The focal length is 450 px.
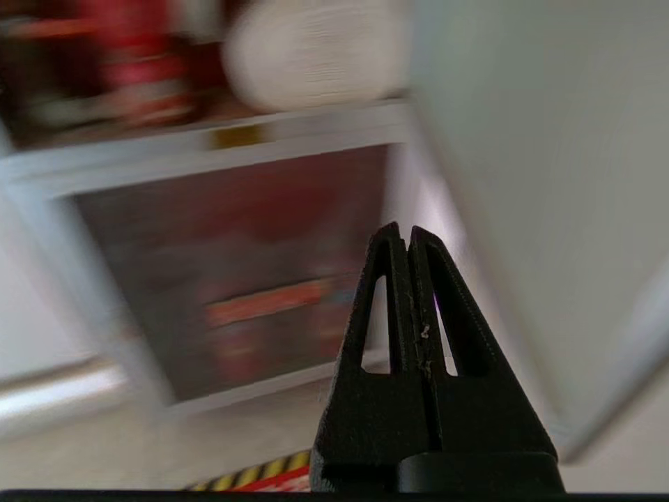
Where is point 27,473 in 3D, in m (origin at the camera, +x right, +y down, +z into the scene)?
(-0.821, 0.598, 1.281)

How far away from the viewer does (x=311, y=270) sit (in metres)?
0.978

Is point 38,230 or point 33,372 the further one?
point 33,372

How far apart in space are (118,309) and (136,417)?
0.636 m

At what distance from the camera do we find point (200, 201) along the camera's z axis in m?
0.789

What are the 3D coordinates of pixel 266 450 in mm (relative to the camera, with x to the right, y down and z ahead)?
(-187, 559, 1294)

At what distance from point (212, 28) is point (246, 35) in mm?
47

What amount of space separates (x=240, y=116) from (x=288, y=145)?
87 mm

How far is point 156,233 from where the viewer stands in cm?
81.1

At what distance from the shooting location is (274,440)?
131.1 cm

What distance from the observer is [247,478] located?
124.8 centimetres

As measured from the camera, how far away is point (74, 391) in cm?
132.5

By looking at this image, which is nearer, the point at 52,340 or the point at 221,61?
the point at 221,61

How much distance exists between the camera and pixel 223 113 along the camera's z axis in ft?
2.451

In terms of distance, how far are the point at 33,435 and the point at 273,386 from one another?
71.4cm

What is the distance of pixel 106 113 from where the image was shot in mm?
730

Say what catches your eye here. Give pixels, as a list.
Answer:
- door [547,161]

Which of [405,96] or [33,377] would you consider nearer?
[405,96]
